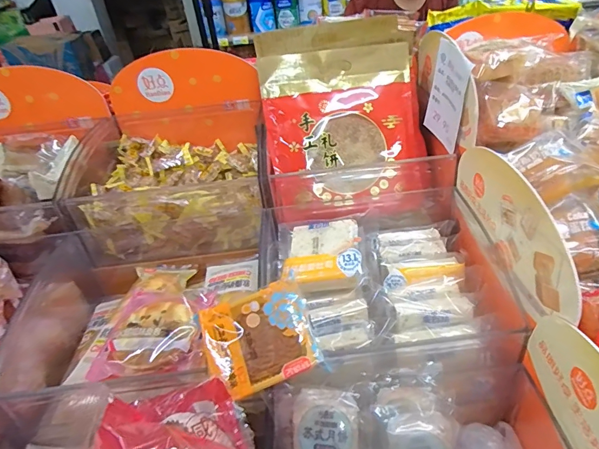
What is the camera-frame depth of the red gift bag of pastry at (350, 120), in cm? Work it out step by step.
Edges: (266, 146), (420, 128)
Real size across the line of sight ≈ 27.0 cm
Size in pixels = √((420 - 266)² + (146 - 128)²) = 155 px
Focal length ≈ 400 px
Depth = focal length × real size / size in pixels = 400 × 27.0 / 155 = 69.7 cm
